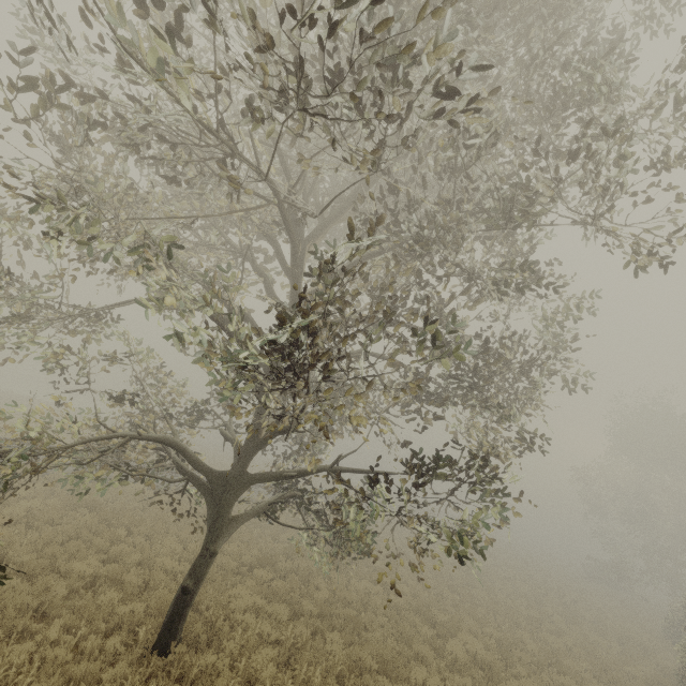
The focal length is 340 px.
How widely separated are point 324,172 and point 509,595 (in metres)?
24.3

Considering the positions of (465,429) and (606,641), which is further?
(606,641)

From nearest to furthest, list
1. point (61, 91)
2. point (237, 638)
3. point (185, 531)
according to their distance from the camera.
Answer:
point (61, 91)
point (237, 638)
point (185, 531)

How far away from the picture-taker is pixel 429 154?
3750 mm

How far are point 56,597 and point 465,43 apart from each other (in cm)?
1423

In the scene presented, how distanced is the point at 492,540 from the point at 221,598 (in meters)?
7.47

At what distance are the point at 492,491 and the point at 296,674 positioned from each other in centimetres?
609

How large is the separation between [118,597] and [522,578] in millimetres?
27673

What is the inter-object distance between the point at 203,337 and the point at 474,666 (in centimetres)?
1233

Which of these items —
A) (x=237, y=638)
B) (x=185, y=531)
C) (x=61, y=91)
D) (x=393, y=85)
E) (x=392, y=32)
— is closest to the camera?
(x=392, y=32)

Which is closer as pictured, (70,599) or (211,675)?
(211,675)

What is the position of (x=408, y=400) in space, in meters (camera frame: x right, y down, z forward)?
(1.69, 1.47, 8.81)

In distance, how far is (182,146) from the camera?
8359 millimetres

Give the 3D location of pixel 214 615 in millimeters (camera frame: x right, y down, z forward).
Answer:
(-3037, 6468, 8133)

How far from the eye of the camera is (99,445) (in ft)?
34.8

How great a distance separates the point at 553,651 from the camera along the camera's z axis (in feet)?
45.2

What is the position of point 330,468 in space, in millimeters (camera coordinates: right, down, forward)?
(-282, 2886, 7859)

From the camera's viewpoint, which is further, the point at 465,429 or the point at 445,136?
the point at 465,429

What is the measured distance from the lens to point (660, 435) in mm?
32938

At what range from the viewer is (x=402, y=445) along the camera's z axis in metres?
8.29

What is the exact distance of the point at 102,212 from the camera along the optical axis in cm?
578

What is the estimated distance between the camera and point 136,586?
9094 mm

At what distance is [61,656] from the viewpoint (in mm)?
5980
